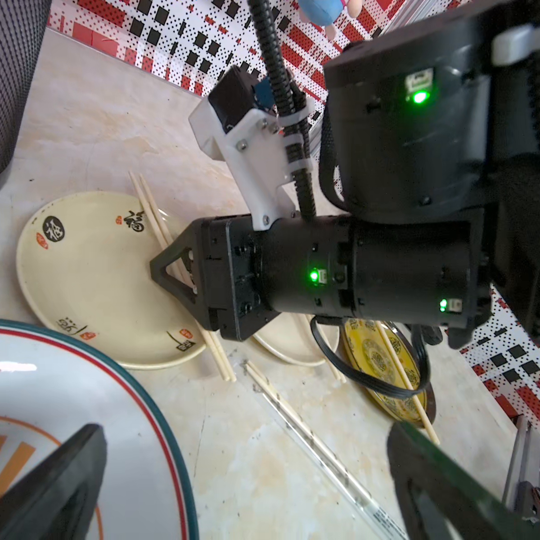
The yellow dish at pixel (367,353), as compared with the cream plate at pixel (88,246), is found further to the right in the image.
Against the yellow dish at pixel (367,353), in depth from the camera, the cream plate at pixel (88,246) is closer.
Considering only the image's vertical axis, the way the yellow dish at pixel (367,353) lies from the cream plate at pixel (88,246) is down.
